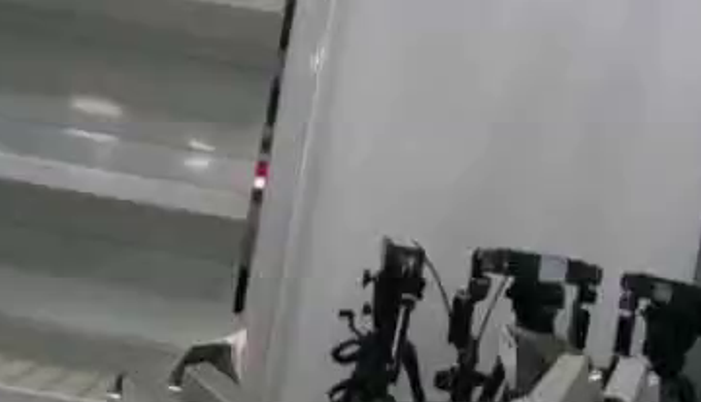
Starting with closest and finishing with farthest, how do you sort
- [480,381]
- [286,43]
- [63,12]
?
1. [286,43]
2. [480,381]
3. [63,12]

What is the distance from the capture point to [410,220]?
61.66 inches

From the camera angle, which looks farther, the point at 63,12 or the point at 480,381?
the point at 63,12

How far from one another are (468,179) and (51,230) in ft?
3.17

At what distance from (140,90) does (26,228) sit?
388 mm

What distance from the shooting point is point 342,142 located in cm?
156.6

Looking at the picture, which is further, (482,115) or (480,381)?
(482,115)

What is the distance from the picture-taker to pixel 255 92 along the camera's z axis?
56.40 inches

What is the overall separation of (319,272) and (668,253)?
0.90 meters

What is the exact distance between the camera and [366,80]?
1.58m

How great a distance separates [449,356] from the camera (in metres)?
1.49

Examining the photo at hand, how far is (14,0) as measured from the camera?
1.36 meters

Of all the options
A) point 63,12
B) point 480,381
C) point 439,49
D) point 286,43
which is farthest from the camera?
point 439,49

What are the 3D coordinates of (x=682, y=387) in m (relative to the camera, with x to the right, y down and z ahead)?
(0.611, 0.342, 1.156)

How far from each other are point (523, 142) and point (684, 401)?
70.0 centimetres

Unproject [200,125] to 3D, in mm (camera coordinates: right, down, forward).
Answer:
(-328, -166, 1431)

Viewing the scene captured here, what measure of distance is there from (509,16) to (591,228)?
1.866ft

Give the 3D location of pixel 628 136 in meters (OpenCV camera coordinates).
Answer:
(0.705, -0.162, 1.614)

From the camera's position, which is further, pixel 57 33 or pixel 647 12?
pixel 647 12

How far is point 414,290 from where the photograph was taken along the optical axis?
104.5 centimetres

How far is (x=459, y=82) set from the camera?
159.3 cm

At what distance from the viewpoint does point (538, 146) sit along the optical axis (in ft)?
5.25

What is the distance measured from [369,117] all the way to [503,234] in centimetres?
43.9
